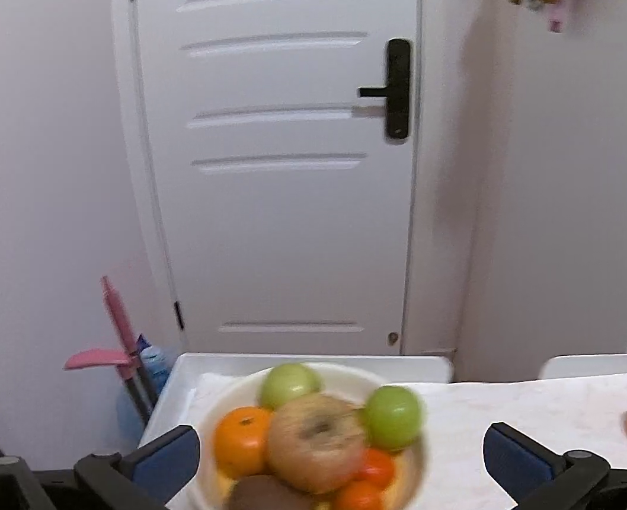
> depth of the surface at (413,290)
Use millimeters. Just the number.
1399
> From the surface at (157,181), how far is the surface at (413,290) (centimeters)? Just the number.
87.2
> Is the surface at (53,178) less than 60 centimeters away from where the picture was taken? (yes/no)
no
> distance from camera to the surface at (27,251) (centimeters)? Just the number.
79.3
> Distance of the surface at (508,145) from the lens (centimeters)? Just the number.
98.2
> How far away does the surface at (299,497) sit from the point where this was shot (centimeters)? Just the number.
28.0
